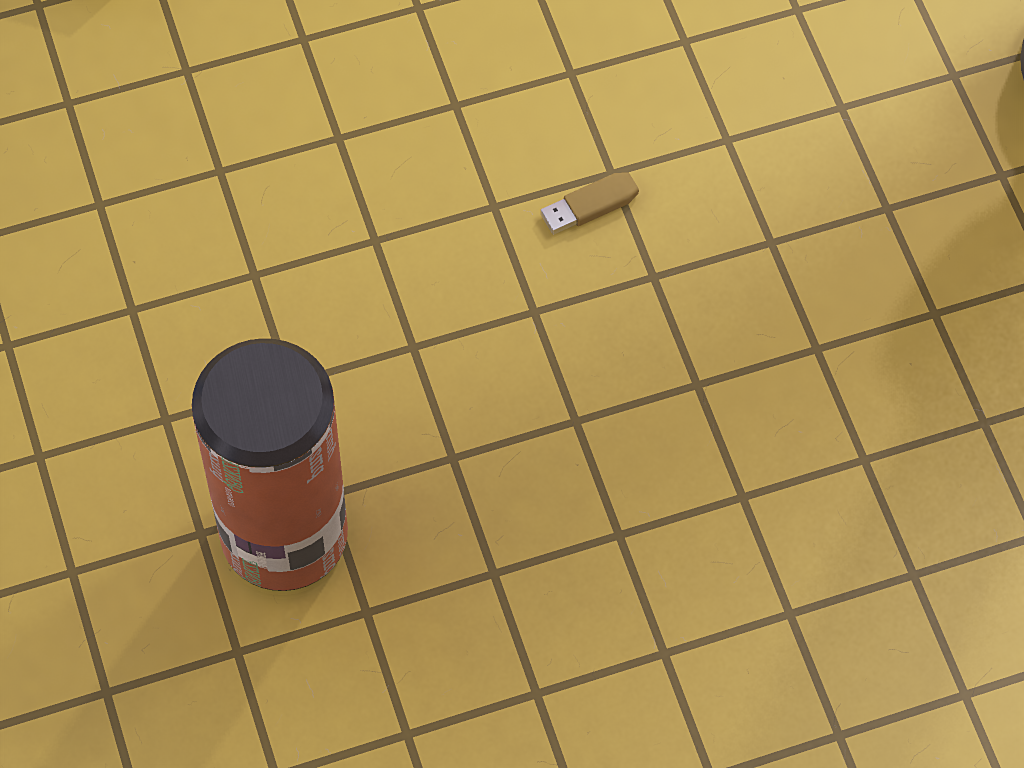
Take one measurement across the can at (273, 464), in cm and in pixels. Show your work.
Actual size ≈ 5.1 cm
Opposite edges: (205, 472), (339, 457)
Size in pixels = sqrt((339 - 205)^2 + (472 - 457)^2) = 135 px
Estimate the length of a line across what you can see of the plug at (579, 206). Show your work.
Actual size ≈ 4.4 cm
Opposite edges: (545, 222), (634, 182)
Size in pixels = sqrt((634 - 545)^2 + (222 - 182)^2) = 98 px
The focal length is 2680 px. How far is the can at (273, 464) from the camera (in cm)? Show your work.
Distance from the camera = focal length * actual size / size in pixels = 2680 * 5.1 / 135 = 101.2 cm
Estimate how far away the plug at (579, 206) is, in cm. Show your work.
Distance from the camera = focal length * actual size / size in pixels = 2680 * 4.4 / 98 = 120.3 cm
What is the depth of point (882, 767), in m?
1.076
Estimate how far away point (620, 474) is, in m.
1.131
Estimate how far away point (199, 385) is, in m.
1.000
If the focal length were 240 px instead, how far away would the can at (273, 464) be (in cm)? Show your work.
Distance from the camera = focal length * actual size / size in pixels = 240 * 5.1 / 135 = 9.1 cm
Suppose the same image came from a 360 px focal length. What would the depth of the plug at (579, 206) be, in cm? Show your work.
Distance from the camera = focal length * actual size / size in pixels = 360 * 4.4 / 98 = 16.2 cm
